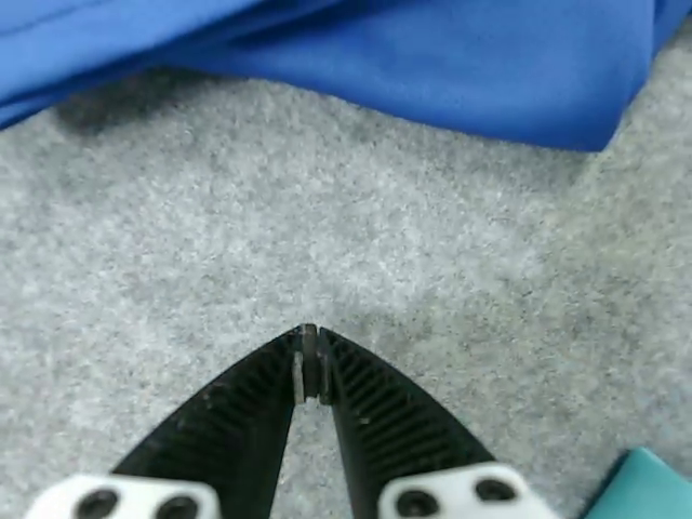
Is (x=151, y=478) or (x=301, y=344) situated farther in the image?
(x=301, y=344)

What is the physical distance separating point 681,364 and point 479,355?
0.06m

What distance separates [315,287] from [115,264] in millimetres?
55

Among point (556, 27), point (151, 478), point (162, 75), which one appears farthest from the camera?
point (162, 75)

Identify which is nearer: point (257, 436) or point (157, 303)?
point (257, 436)

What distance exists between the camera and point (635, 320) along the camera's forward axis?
138 mm

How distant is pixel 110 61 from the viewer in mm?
102

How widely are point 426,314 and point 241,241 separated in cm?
5.5

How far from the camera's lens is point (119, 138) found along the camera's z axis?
131 mm

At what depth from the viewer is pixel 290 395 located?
4.39 inches

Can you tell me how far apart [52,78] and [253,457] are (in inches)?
3.37

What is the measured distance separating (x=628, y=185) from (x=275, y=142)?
97 mm

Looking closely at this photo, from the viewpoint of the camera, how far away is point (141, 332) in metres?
0.14

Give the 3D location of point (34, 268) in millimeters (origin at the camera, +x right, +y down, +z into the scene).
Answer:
(-81, 4, 134)

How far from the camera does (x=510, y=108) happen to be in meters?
0.11

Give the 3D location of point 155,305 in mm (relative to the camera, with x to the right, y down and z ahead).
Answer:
(-49, 14, 135)

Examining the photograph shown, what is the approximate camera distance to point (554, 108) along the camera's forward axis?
0.366ft

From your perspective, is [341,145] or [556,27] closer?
[556,27]

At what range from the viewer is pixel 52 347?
0.14 m

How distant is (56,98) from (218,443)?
82 mm

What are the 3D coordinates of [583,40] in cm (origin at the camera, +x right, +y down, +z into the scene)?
(5.2, -4.5, 10.3)

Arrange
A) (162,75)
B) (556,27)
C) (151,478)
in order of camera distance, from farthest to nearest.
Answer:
1. (162,75)
2. (556,27)
3. (151,478)

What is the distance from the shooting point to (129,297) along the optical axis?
13.5 cm
